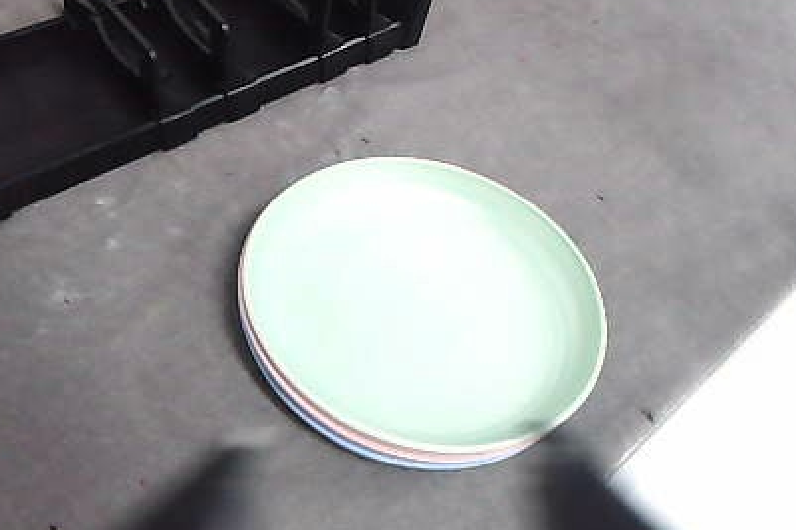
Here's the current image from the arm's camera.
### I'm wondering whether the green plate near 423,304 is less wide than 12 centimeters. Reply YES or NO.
NO

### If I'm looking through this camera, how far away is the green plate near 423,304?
52.3 centimeters

